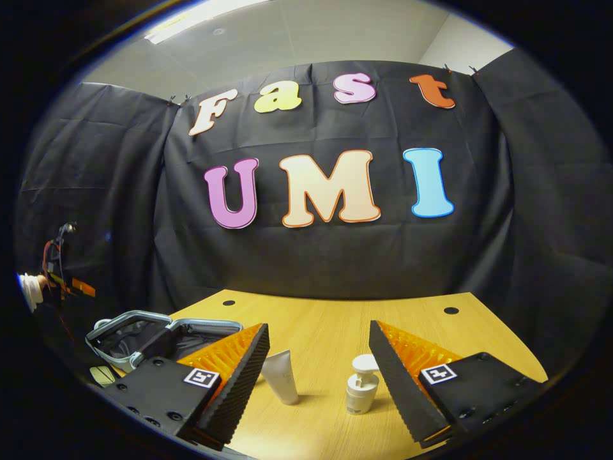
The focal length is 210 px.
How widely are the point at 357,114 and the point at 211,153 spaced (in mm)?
715

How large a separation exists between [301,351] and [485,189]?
930 mm

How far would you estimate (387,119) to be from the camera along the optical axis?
700mm

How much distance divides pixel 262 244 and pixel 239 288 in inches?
11.45

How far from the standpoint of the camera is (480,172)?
570mm

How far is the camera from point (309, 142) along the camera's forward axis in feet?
2.535

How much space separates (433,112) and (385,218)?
0.616 metres

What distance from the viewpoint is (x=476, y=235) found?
1.959ft

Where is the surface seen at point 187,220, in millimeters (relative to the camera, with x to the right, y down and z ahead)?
(-599, -60, 900)

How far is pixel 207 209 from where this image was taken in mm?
868

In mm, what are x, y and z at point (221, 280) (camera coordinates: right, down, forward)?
(-411, 269, 898)

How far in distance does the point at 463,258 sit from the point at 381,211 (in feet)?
1.336

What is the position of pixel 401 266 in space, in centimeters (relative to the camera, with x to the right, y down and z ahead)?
(35.4, 15.4, 68.9)

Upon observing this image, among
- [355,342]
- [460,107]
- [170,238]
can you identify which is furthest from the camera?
[170,238]

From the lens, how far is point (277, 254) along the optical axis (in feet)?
2.640

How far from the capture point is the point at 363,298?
0.747m

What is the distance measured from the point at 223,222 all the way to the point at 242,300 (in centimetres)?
39.4

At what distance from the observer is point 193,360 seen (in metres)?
0.079

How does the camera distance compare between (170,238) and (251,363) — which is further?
(170,238)

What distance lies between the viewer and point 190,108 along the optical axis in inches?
37.89

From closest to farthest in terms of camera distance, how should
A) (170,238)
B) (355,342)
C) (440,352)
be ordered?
(440,352), (355,342), (170,238)

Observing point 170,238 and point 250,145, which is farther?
point 170,238
